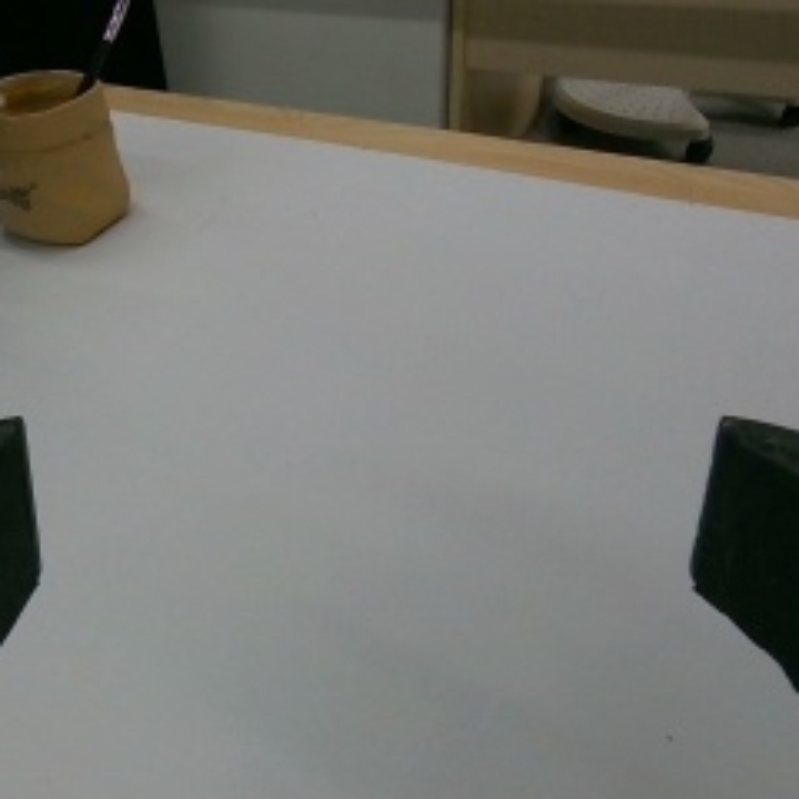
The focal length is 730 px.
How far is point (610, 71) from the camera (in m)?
1.336
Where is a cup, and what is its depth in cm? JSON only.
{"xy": [48, 148], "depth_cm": 37.8}
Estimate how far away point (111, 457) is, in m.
0.283
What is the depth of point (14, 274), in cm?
39.9
